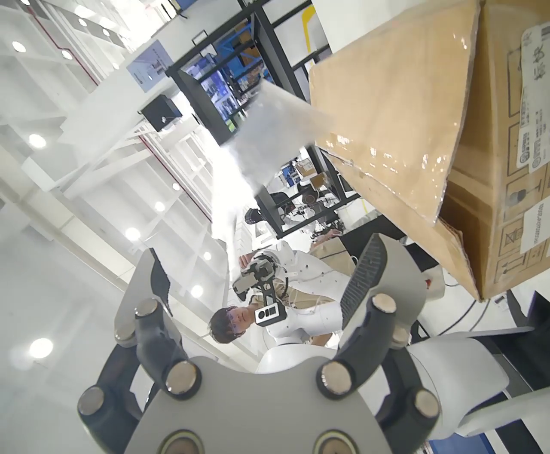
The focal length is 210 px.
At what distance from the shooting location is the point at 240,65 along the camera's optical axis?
10.164ft

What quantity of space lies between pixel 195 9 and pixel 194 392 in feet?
14.316

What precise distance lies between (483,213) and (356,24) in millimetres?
507

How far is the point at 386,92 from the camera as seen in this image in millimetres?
156

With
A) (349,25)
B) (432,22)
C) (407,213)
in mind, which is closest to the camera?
(432,22)

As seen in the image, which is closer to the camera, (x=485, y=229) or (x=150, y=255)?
(x=150, y=255)

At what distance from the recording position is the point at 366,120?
7.88 inches

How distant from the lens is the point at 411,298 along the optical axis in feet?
0.258

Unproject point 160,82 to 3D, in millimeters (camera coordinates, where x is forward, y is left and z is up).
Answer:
(2836, 1551, 2039)

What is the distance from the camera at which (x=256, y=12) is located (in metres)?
0.602

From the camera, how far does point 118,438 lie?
0.173 feet

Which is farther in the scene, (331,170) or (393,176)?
(331,170)

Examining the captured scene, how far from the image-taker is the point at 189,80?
2.445 feet

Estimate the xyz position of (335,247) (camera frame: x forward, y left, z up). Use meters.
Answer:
(1.103, -0.354, -0.124)

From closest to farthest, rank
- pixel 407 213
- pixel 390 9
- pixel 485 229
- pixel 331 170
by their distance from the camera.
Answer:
1. pixel 485 229
2. pixel 407 213
3. pixel 390 9
4. pixel 331 170

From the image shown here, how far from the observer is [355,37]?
1.441ft

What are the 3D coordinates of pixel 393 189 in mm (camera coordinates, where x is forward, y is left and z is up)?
(177, -110, 30)

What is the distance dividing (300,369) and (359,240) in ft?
3.662

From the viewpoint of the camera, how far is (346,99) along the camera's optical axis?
229 mm

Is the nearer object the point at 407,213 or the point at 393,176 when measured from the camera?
the point at 393,176

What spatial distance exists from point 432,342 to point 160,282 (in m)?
0.669

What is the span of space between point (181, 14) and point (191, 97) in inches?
139.60

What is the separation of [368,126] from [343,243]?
3.182 feet
